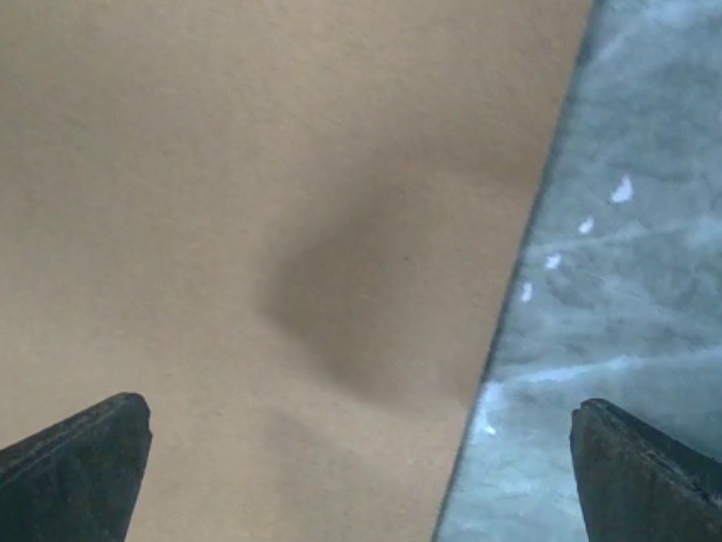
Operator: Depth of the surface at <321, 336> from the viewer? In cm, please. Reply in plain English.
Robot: 18.4 cm, roughly.
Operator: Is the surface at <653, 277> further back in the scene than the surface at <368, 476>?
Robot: no
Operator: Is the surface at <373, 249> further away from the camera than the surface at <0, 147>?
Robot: no
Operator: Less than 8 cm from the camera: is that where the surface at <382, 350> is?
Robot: no
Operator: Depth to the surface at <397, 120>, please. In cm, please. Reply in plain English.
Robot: It's about 16.7 cm away.
